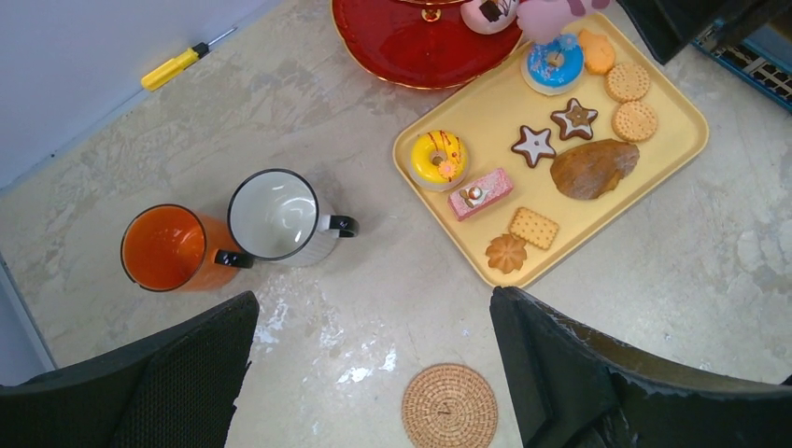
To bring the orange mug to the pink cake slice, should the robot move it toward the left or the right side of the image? right
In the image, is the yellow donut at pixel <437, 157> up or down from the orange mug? up
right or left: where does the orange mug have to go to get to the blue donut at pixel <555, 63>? right
